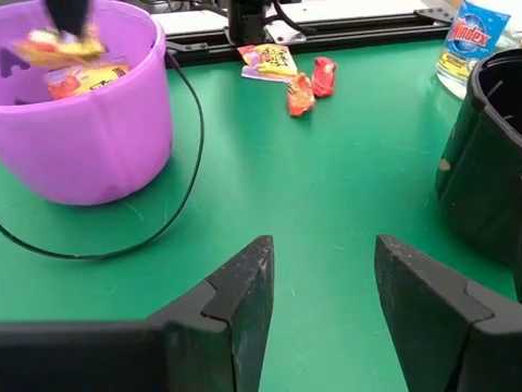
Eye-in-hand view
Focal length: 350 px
<question>Please state the horizontal and vertical adjustment that aligns the gripper's axis with the yellow candy packet @ x=271, y=65. Give it in millimeters.</question>
<answer>left by 38 mm, then up by 50 mm</answer>
<question>How far in front of the tool tip does the yellow candy packet @ x=271, y=65 sit along the tool axis, ignoring sideways offset? Give it in millimeters.</question>
<answer>about 434 mm</answer>
